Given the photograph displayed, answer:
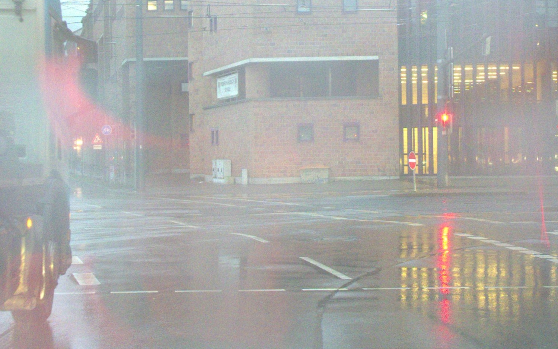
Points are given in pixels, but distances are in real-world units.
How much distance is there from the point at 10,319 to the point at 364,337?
2.86 m

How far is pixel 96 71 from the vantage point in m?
10.4

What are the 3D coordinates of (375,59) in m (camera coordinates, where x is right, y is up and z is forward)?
(5.00, 5.94, 66.47)

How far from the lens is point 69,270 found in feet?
37.9

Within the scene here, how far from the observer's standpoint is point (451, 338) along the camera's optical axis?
34.5 feet

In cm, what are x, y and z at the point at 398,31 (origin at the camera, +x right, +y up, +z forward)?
(619, 735, 6633)

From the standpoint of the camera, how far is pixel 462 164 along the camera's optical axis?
6546 centimetres

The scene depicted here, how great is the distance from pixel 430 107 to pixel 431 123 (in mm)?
845

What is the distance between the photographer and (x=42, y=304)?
10.2 metres

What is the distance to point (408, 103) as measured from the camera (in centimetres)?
6642

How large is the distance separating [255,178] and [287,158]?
2.02 metres

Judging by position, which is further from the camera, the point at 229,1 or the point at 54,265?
the point at 229,1

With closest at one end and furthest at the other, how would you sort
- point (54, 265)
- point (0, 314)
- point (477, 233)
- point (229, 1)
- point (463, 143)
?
point (0, 314) < point (54, 265) < point (477, 233) < point (463, 143) < point (229, 1)

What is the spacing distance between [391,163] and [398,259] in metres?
5.00

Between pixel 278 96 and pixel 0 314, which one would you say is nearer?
pixel 0 314

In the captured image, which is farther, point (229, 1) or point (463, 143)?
point (229, 1)

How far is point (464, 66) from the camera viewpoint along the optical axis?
190 ft

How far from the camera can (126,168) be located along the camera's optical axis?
7877 centimetres

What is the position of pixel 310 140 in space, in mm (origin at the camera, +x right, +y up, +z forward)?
(1627, 1783, 66748)

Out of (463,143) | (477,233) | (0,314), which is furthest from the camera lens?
(463,143)

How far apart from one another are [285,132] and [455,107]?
1138cm

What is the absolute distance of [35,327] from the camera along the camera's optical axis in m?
10.5

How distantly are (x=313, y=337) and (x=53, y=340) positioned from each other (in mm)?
2111
